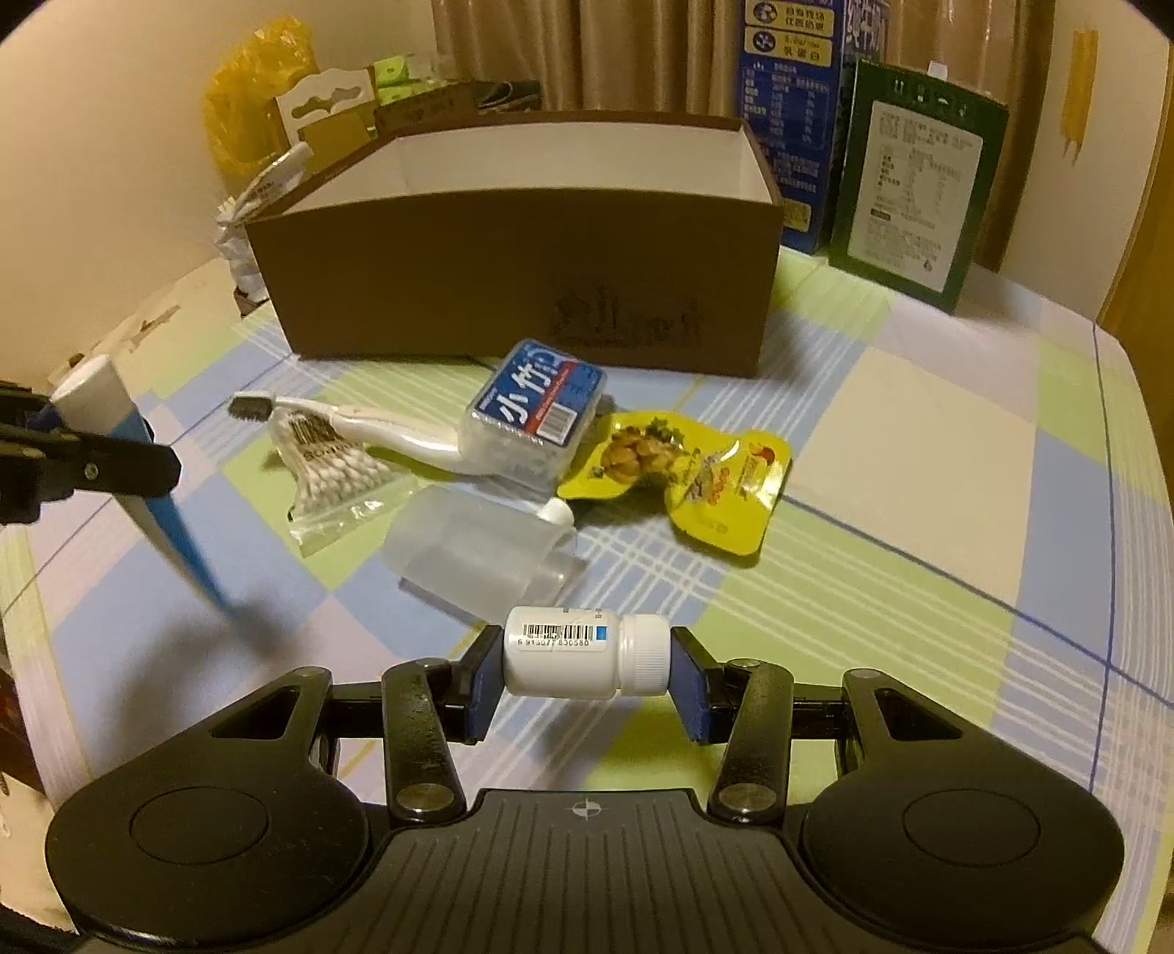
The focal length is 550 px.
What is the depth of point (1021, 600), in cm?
21.1
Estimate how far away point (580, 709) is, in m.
0.199
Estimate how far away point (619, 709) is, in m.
0.199
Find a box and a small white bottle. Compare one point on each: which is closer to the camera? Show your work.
Box: at (605, 236), depth ≈ 26.1 cm
Small white bottle: at (560, 654), depth ≈ 13.0 cm
Depths: 13.0 < 26.1
Answer: small white bottle
